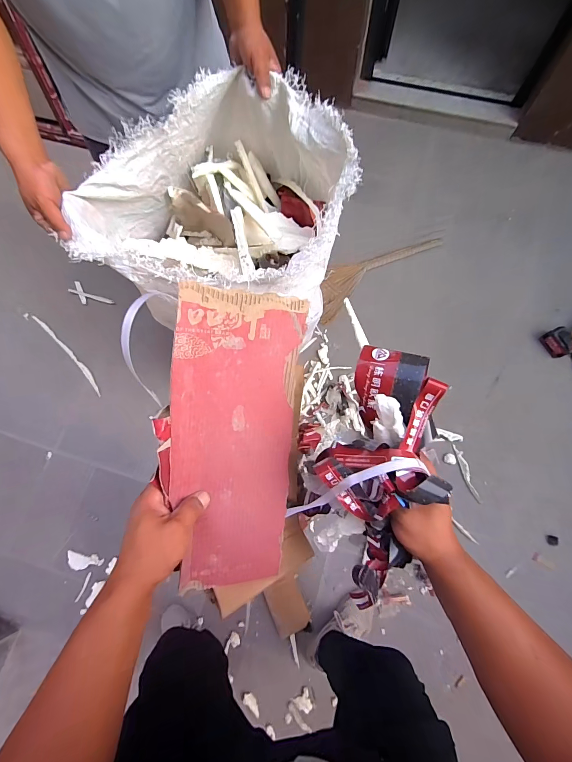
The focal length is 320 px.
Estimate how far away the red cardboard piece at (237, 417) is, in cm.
43.7
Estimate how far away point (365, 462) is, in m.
0.343
